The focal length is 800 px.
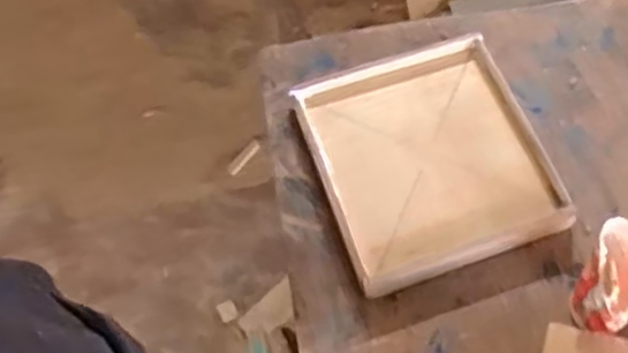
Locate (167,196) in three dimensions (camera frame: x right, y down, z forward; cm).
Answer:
(-27.3, 3.8, 159.3)

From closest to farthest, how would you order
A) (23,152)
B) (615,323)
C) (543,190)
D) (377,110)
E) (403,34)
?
(615,323)
(543,190)
(377,110)
(403,34)
(23,152)

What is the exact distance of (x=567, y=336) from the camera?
51.5 centimetres

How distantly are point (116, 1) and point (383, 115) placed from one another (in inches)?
54.94

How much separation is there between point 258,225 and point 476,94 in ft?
3.021

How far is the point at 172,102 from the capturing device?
1.720 meters

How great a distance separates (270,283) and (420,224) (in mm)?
902

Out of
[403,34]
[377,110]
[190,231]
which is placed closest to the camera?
[377,110]

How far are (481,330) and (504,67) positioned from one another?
8.90 inches

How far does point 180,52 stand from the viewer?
1765mm

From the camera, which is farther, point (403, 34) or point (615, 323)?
point (403, 34)

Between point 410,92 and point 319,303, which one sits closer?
point 319,303

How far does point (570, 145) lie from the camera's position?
60.5 centimetres

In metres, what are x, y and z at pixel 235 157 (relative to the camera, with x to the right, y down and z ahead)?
(-0.146, -0.037, 1.589)

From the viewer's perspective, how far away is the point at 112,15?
73.16 inches

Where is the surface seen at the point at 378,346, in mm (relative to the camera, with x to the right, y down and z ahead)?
(44, 114, 539)

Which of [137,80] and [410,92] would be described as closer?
[410,92]

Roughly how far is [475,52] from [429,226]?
0.162m

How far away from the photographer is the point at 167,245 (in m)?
1.537

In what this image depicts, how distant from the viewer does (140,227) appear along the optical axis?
157.3cm

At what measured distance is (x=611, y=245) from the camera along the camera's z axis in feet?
1.611

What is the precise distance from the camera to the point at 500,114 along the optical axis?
0.604 meters

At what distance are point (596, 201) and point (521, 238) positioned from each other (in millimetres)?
70
